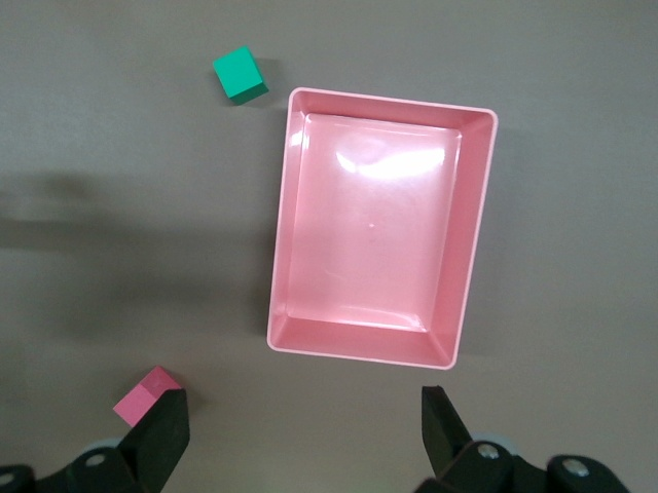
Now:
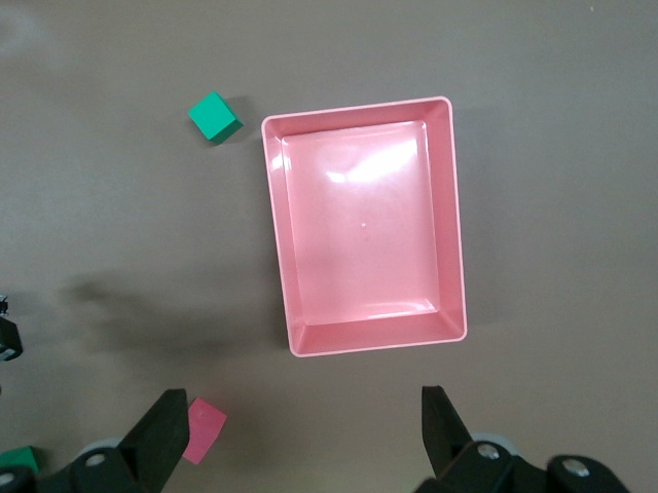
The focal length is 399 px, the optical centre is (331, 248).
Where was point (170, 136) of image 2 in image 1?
[188, 83]
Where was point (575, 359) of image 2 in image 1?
[553, 411]
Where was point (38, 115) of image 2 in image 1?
[48, 26]
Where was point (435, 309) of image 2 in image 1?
[425, 329]
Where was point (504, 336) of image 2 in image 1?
[488, 371]
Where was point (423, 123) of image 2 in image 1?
[458, 133]
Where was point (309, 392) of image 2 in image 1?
[275, 386]
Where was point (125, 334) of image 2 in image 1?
[95, 283]
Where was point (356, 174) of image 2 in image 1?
[376, 170]
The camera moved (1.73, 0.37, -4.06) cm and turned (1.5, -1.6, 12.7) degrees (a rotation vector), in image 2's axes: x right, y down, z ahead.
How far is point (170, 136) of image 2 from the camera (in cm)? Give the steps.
In image 1: (188, 83)
Lens distortion: small
Without the rotation = (188, 83) rotated by (-1.5, 1.6, -12.7) degrees = (171, 130)
Disparity in y = 130 - 136 = -6 px, too small to triangulate
Estimated depth ~ 59.8 cm
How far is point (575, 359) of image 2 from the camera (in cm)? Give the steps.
In image 1: (553, 411)
Lens distortion: small
Without the rotation = (553, 411) rotated by (-1.5, 1.6, -12.7) degrees = (603, 370)
Disparity in x = 603 - 575 = 28 px
Pixels from centre = 603 - 331 = 272 px
Depth = (focal length * move right - pixels from centre * move ahead) / disparity = (399 * 1.73 - 272 * (-4.06)) / 28 = (690.27 - (-1104.32)) / 28 = 1794.59 / 28 = 64.1 cm
